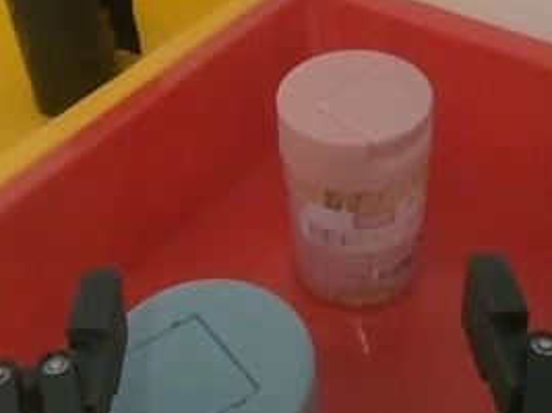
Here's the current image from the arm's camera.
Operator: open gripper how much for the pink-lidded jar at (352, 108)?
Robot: Approximately 1.8 inches
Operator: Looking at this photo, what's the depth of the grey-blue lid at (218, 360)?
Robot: Approximately 7.2 inches
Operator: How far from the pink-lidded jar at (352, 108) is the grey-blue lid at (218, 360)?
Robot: Approximately 3.8 inches
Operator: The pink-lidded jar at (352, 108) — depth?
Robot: Approximately 9.9 inches
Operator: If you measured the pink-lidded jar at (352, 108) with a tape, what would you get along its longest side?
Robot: Approximately 3.5 inches
